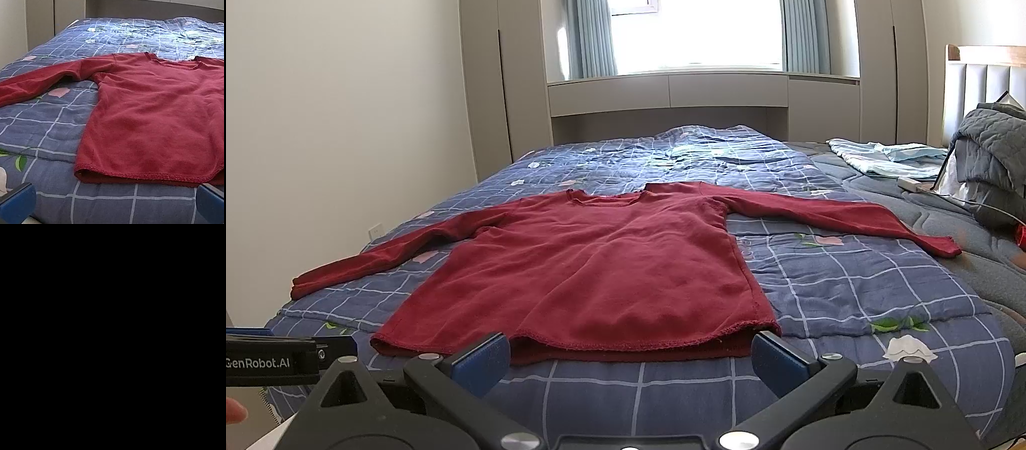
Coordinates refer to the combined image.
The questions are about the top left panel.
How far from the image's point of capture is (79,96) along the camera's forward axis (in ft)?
1.570

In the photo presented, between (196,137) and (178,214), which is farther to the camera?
(196,137)

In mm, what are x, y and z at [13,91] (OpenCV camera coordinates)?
(-194, -42, 465)

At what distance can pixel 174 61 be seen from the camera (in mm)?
721

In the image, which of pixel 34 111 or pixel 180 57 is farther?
pixel 180 57

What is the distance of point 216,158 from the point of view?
0.935 feet

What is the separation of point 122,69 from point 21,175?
38.5 centimetres

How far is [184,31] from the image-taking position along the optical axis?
126.7 centimetres

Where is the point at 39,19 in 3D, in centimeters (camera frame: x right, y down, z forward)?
(-64.2, -83.0, 206.1)

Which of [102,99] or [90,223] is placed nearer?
[90,223]

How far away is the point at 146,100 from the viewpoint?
45.3 cm

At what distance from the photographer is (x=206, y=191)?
12.3 cm

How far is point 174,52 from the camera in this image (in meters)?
0.822

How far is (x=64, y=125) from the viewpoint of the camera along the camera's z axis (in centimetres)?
37.7

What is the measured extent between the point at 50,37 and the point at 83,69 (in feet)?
5.686

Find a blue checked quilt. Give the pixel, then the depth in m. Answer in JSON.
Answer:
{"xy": [32, 134], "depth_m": 0.355}

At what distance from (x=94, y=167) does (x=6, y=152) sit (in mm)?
132

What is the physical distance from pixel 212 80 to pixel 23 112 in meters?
0.446
